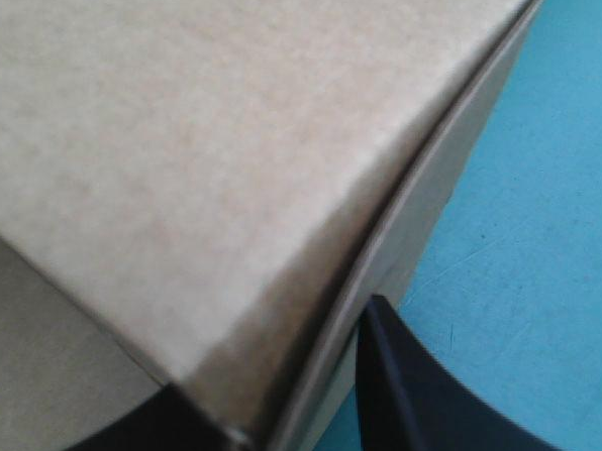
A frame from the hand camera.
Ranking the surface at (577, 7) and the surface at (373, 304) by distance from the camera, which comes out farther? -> surface at (577, 7)
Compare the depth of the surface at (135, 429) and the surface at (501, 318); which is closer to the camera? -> surface at (135, 429)
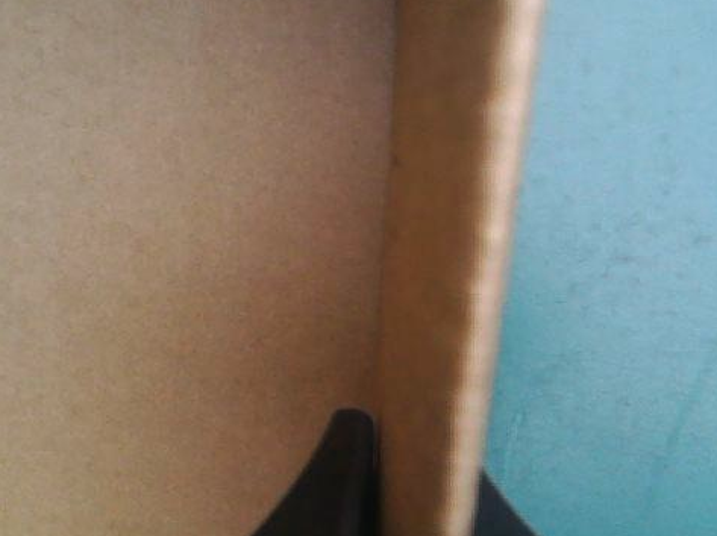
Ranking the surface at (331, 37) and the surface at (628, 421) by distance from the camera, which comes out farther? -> surface at (628, 421)
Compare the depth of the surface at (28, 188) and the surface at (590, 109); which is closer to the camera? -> surface at (28, 188)
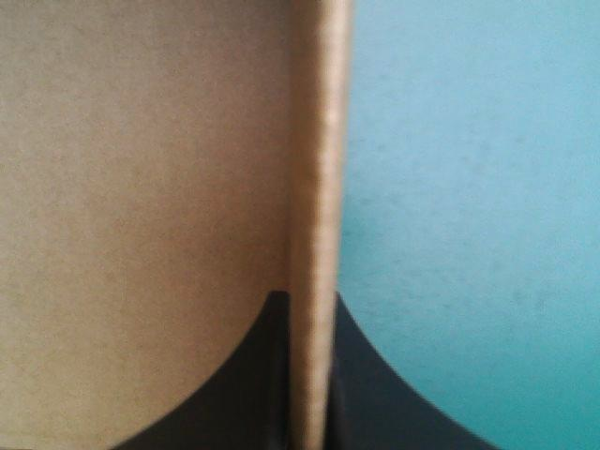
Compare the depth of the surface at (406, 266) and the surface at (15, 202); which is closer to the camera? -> surface at (15, 202)
